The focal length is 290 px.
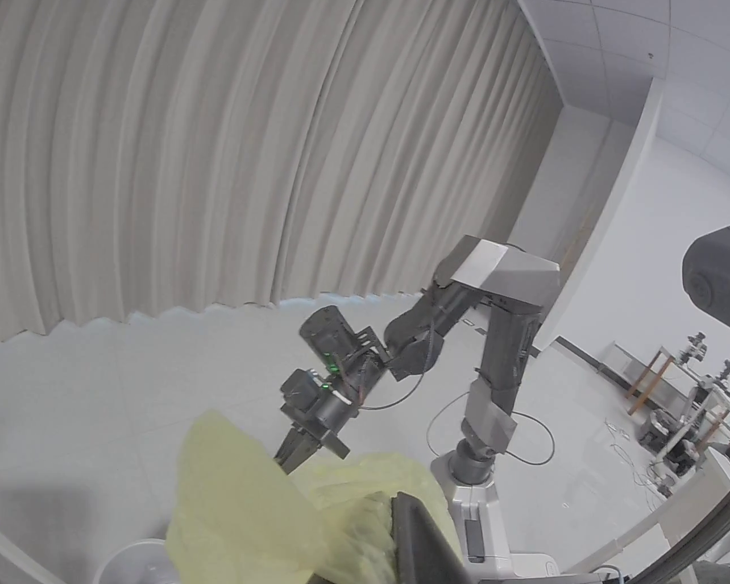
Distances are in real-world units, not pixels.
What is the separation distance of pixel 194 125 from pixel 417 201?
1639mm

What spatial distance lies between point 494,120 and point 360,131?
1.421m

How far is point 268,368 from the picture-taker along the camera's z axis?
4.253ft

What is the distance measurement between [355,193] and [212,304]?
111.4 cm

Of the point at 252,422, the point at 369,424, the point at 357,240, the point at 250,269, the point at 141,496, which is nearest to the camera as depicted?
the point at 141,496

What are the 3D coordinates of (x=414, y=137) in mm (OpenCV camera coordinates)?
(334, -1098, 1978)

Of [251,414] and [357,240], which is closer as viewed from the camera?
[251,414]

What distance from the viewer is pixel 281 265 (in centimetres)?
173.2

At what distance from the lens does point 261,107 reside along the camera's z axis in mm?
1279

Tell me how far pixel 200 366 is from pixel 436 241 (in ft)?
7.236

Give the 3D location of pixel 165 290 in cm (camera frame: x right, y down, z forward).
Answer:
(-101.0, -3.8, 134.1)

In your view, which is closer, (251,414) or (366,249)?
(251,414)

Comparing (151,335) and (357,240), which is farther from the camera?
(357,240)

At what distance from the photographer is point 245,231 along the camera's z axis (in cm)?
152.3

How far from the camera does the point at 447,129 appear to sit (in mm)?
2107

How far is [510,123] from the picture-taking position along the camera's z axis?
8.181 feet

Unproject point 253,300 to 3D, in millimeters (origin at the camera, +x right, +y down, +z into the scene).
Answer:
(-680, 39, 1749)

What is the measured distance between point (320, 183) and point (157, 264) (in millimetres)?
970

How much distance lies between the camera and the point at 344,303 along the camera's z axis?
7.345 feet

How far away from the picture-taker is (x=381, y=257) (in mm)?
2387

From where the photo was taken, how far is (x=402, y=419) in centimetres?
125.4

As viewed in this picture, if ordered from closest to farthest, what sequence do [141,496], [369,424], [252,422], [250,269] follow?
[141,496] < [252,422] < [369,424] < [250,269]

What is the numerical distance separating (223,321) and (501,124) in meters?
2.801
